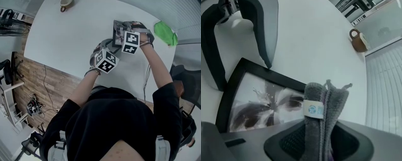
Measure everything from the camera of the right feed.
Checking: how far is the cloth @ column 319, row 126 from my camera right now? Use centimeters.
About 7.9 cm

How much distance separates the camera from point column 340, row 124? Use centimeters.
About 6.9 cm

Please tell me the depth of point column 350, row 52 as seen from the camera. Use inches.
About 11.1 in

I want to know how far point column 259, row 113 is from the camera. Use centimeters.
About 9.5 cm

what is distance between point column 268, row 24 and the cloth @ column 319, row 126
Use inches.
About 5.0 in

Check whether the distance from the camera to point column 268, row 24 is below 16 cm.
Yep

